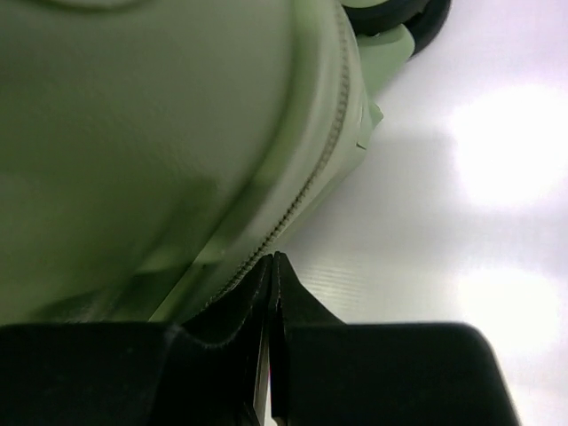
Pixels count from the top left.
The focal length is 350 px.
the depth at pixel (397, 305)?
Approx. 19.6 cm.
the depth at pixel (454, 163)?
Approx. 17.8 cm.
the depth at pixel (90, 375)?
Approx. 3.1 cm.
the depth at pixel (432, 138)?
Approx. 18.0 cm.
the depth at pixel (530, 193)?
Approx. 16.7 cm.
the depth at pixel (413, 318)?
Approx. 19.4 cm.
